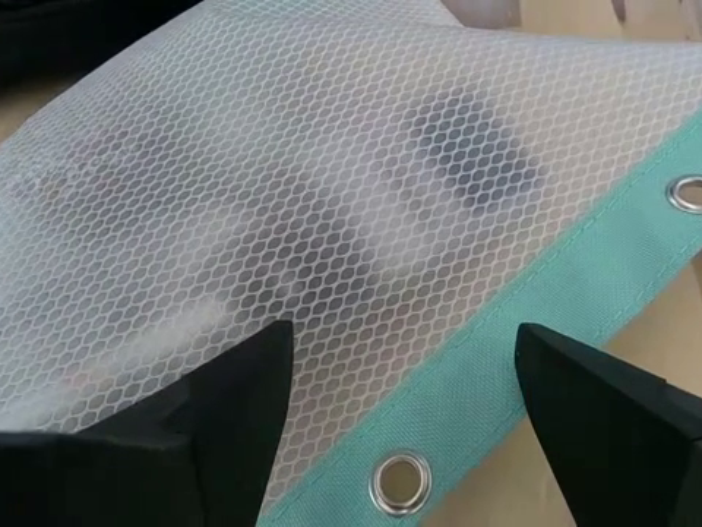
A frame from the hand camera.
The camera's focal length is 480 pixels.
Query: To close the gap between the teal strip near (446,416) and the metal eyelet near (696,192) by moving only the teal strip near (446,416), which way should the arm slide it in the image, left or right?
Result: Right.
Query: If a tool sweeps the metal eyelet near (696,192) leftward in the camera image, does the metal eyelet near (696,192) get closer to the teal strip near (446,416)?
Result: Yes.
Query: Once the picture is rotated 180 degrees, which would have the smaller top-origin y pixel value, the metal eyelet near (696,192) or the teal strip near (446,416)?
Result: The teal strip.
